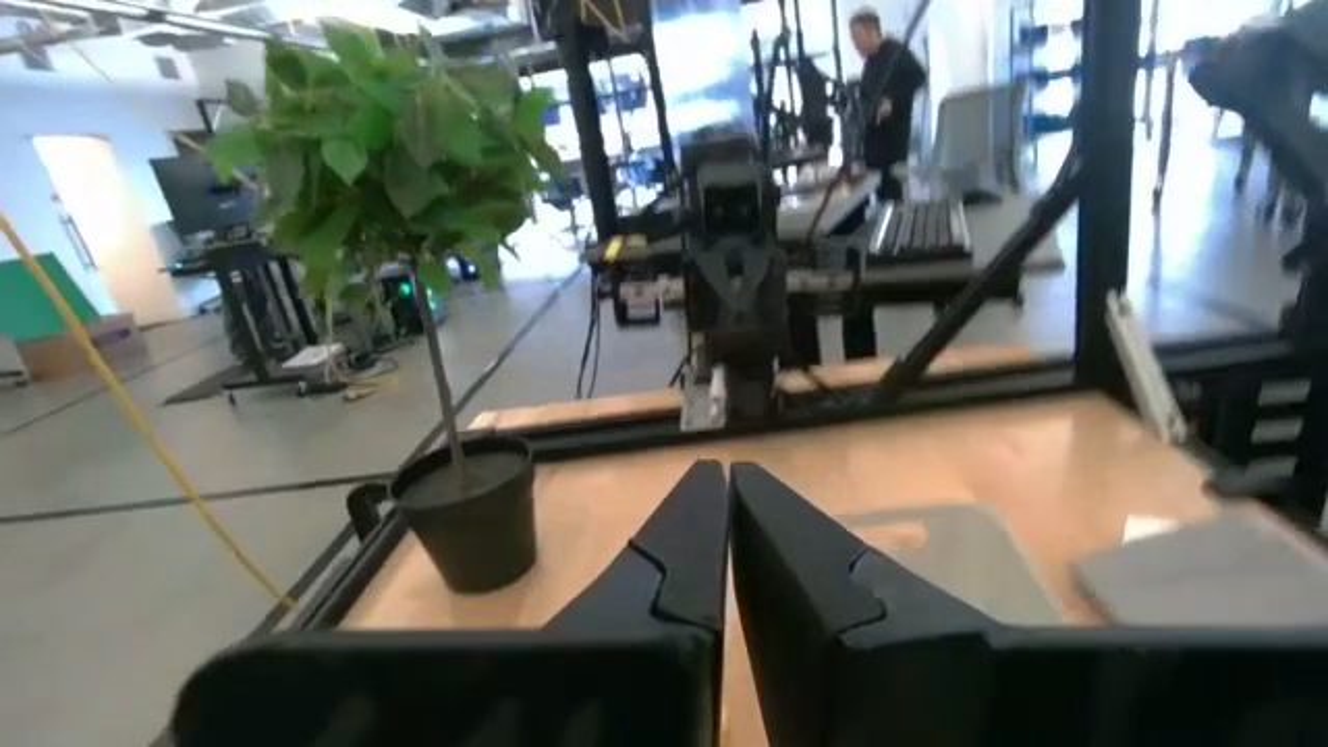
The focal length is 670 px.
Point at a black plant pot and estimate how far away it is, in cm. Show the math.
Position in the image: (467, 519)
Edges: (422, 541), (532, 487)
Apparent size = √((532 − 422)² + (541 − 487)²) = 123 px
Actual size ≈ 9.4 cm
Distance from the camera = focal length × actual size / apparent size = 670 × 9.4 / 123 = 51.2 cm
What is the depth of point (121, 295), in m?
5.112
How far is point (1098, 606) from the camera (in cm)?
43.0
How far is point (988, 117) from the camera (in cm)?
332.8
